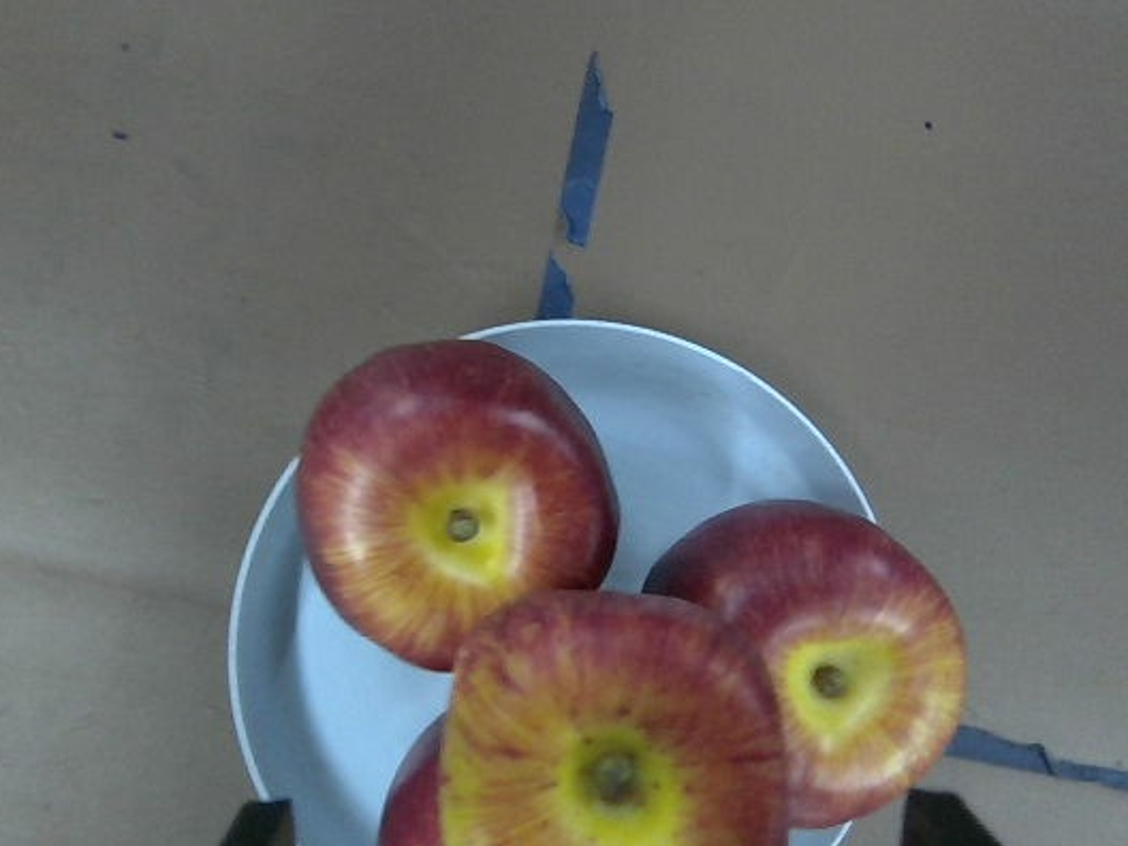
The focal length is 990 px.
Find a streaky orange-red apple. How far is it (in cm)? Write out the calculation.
Position in the image: (612, 791)
Opposite edges: (443, 775), (785, 775)
Size in pixels = 785 - 443 = 342 px
True size ~ 5.6 cm
Distance from the camera = focal length * true size / size in pixels = 990 * 5.6 / 342 = 16.2 cm
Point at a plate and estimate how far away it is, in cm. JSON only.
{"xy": [697, 434], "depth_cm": 28.0}
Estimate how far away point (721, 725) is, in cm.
16.1
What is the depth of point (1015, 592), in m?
0.293
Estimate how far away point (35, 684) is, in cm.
28.0
